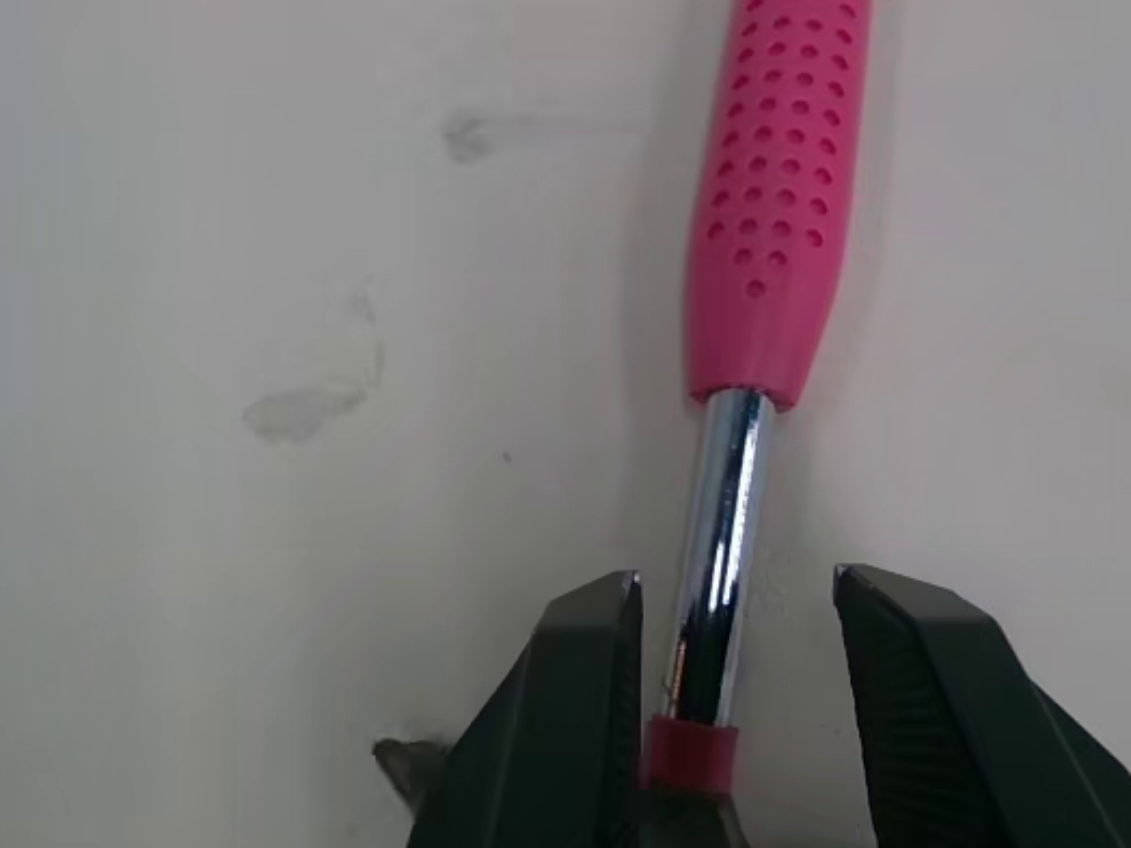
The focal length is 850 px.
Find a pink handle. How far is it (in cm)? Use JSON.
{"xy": [769, 234], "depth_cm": 11.4}
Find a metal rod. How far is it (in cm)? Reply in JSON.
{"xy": [711, 600], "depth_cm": 10.1}
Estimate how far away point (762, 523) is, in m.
0.117
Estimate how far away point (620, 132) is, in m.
0.136
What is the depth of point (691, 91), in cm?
13.6
